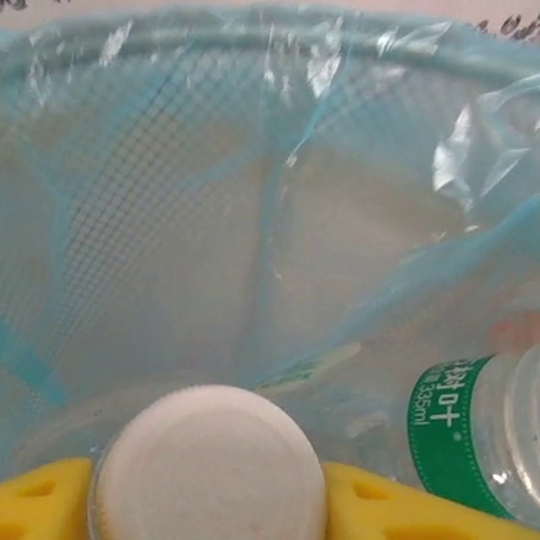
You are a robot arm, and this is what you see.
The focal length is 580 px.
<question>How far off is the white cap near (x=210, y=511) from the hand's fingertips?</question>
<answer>1.9 centimeters</answer>
